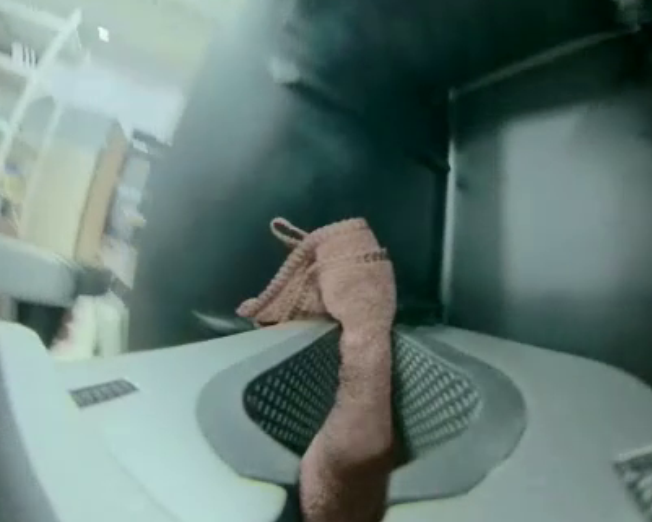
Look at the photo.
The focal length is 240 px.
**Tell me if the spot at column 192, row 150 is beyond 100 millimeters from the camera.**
Yes.

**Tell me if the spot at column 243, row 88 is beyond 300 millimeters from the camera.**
No.

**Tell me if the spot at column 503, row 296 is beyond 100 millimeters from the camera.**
Yes.

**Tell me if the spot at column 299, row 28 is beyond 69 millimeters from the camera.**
Yes.

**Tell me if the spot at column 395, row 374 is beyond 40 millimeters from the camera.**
Yes.

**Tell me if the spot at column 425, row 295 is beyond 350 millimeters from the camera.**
No.

